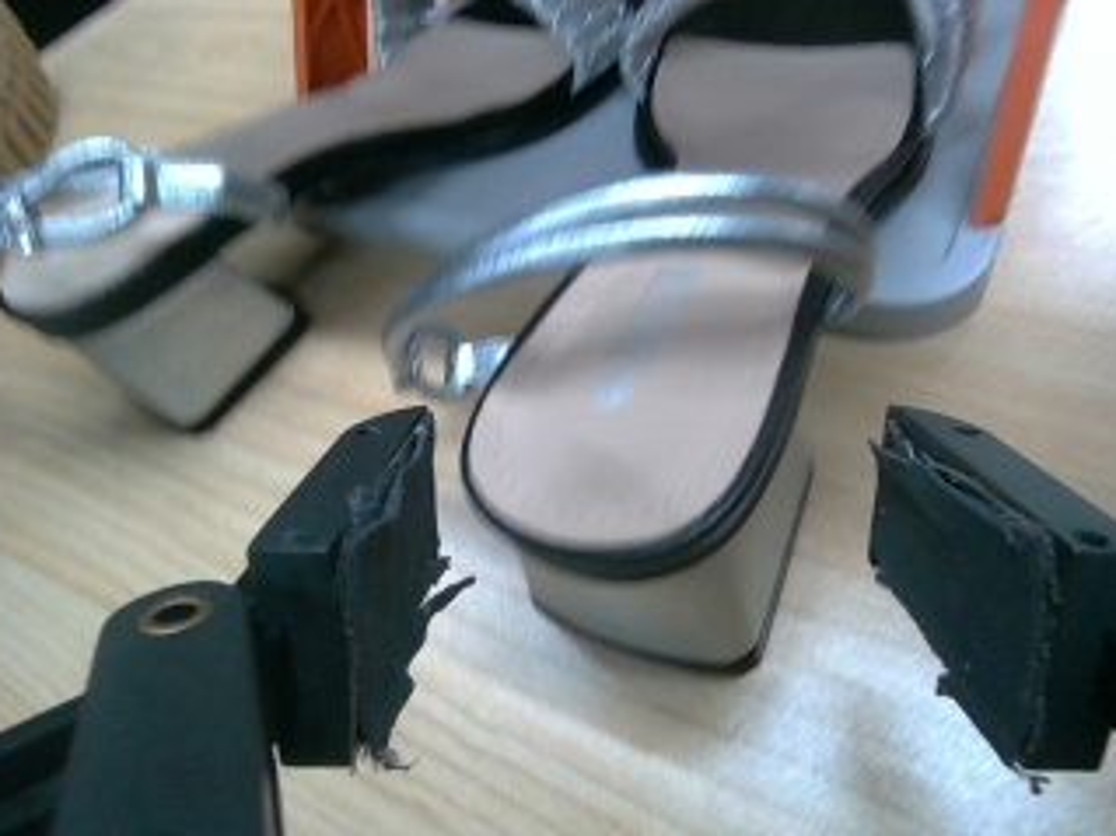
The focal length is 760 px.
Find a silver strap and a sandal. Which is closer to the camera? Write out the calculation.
Silver strap: at (75, 197), depth ≈ 18.0 cm
Sandal: at (176, 323), depth ≈ 21.4 cm
Comparison: 18.0 < 21.4
Closer: silver strap
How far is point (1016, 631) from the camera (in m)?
0.074
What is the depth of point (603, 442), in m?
0.122
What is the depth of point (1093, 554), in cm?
6.7
